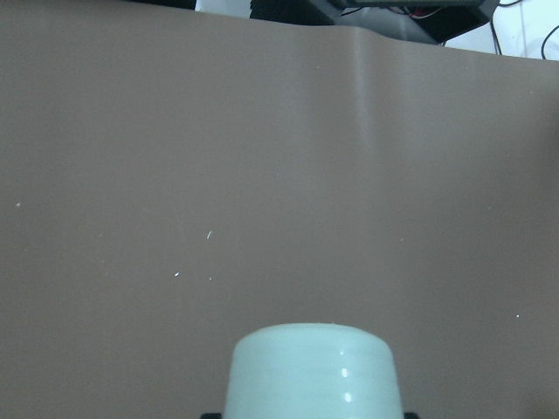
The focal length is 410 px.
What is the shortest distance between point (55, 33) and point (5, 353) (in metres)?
0.250

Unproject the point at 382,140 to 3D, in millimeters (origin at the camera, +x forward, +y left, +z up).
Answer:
(405, -102, 71)

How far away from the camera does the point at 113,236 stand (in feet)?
1.052

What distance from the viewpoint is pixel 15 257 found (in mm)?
298

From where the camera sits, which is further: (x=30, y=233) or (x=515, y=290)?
(x=515, y=290)

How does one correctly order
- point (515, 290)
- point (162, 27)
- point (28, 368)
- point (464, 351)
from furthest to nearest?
point (515, 290), point (464, 351), point (162, 27), point (28, 368)

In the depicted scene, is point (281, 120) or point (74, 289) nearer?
point (74, 289)

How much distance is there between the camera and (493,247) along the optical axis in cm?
42.7

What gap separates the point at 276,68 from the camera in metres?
0.384

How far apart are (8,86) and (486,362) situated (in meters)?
0.493

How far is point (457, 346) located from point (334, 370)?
1.088ft

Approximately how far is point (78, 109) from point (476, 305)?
41.1cm

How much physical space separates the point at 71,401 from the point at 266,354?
24.4 cm

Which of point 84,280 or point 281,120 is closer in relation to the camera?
point 84,280

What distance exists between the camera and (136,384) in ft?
1.015

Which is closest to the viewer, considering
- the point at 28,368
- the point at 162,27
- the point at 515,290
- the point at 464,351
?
the point at 28,368

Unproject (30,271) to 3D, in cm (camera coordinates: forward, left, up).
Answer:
(30.0, 18.5, -4.4)

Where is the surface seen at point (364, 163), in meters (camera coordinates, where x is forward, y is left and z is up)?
(0.396, -0.083, 0.047)

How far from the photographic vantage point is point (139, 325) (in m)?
0.316

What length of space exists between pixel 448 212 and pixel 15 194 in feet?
1.276

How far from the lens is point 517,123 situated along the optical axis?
46.2 centimetres

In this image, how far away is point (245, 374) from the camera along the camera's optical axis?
12.7cm

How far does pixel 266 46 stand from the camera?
0.383m
